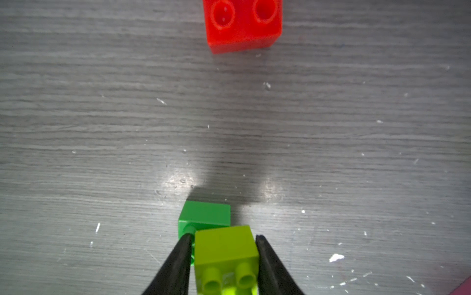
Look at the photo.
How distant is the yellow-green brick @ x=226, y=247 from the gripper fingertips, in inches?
around 0.6 inches
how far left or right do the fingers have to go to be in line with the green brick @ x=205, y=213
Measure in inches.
left 0.6 inches
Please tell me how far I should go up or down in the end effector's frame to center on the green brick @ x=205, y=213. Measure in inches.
up 0.3 inches
